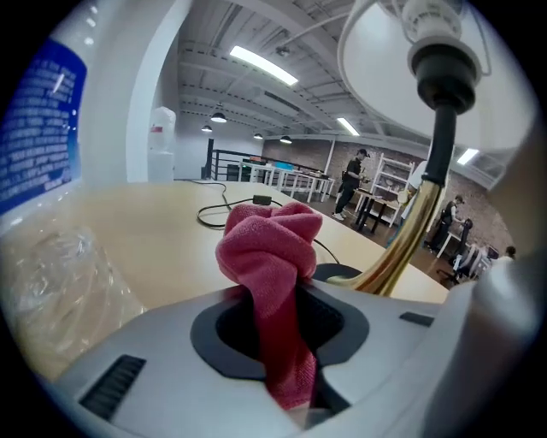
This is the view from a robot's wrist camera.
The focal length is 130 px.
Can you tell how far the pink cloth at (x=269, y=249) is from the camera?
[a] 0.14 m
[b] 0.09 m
[b]
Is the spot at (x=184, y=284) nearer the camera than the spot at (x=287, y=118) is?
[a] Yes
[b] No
[a]
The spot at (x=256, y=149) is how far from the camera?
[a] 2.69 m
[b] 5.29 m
[b]
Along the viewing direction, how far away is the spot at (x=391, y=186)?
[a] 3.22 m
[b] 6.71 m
[a]
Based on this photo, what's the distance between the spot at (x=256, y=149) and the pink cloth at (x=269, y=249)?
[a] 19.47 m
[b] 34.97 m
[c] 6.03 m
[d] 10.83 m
[c]
